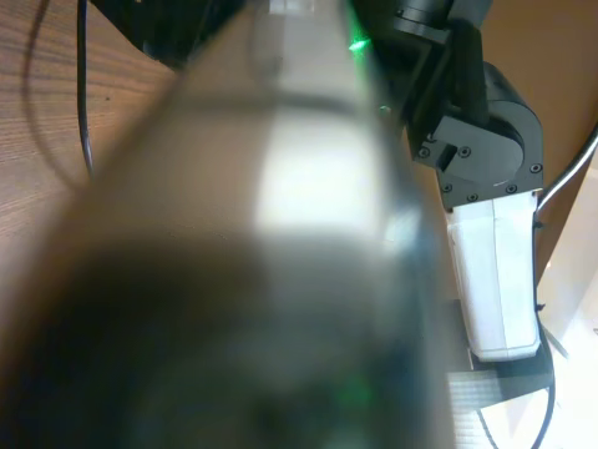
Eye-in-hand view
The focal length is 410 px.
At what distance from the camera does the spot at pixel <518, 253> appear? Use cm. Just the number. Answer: 28.1
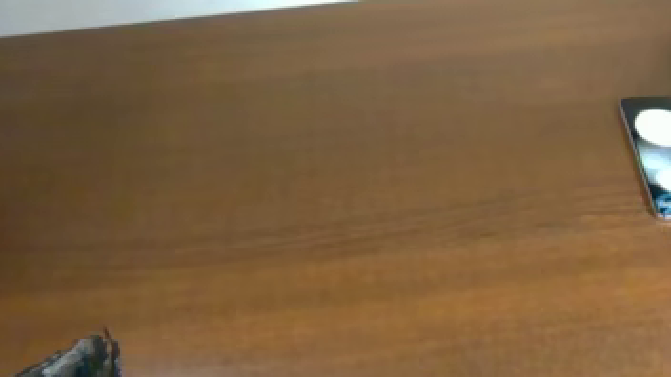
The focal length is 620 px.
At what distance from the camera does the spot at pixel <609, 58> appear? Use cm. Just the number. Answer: 69.8
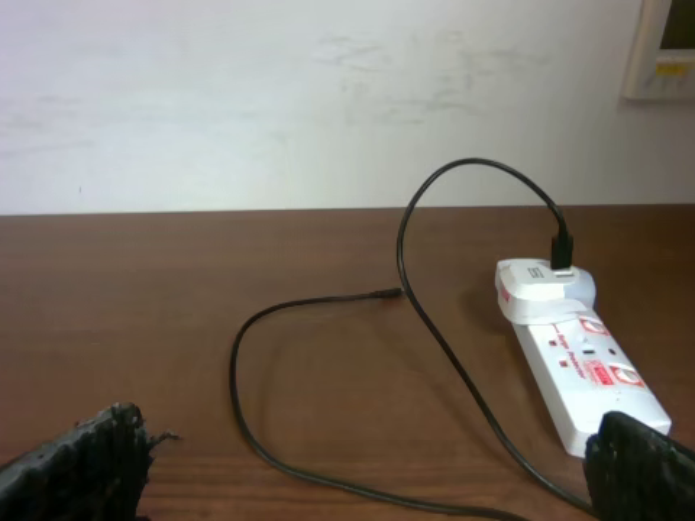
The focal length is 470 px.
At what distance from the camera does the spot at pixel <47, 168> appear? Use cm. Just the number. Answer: 60.5
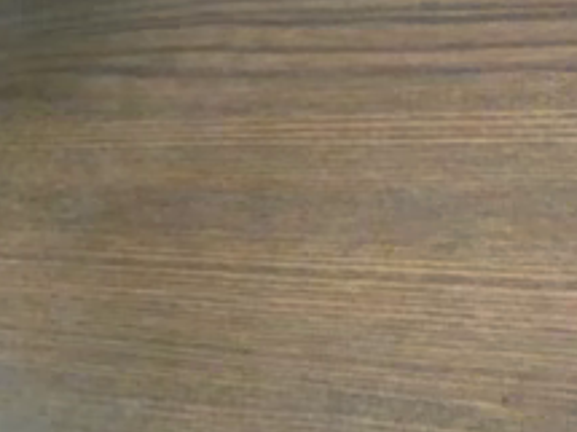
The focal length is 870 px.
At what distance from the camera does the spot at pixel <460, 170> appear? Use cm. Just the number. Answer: 27.3
